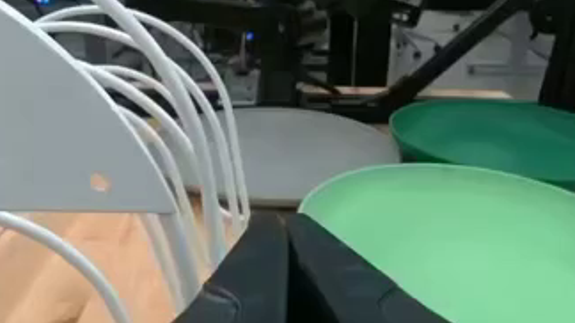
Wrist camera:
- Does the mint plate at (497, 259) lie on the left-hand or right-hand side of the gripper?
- The mint plate at (497, 259)? right.
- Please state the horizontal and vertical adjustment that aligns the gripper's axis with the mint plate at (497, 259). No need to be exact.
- You'd move 17 centimeters right and 16 centimeters down.
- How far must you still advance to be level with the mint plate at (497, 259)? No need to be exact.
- 25 centimeters.
